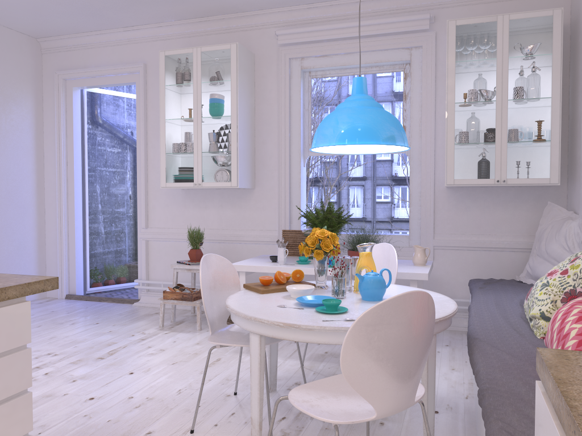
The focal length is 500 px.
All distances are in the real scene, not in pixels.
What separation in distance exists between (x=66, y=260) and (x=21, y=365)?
4.32 m

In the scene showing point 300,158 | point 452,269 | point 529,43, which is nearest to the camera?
point 529,43

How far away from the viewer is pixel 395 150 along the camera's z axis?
3.00 m

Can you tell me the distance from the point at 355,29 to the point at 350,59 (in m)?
0.27

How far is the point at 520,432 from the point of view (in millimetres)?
1391

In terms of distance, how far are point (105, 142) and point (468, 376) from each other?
4.80 metres

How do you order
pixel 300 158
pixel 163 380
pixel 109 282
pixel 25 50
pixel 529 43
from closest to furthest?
1. pixel 163 380
2. pixel 529 43
3. pixel 300 158
4. pixel 25 50
5. pixel 109 282

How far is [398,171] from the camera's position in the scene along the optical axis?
779 cm

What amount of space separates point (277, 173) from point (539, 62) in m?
2.40

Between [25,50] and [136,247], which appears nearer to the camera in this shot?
[25,50]

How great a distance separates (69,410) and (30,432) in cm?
27

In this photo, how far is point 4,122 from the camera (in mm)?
5259

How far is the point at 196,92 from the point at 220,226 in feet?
4.36

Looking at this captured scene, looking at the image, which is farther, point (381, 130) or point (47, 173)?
point (47, 173)

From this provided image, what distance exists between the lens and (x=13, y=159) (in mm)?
5364

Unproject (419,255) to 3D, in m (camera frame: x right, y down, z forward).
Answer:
(0.98, 0.29, 3.86)

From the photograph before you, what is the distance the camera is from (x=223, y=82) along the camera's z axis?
4.59 metres

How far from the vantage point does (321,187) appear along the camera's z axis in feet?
26.9

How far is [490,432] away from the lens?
143cm

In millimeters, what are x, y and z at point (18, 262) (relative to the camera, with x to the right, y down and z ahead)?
(-2941, 482, 5440)

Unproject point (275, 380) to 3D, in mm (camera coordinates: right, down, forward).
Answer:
(-89, 958, 2965)

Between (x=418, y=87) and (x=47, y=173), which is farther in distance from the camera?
(x=47, y=173)

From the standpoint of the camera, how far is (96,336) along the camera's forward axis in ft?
13.6
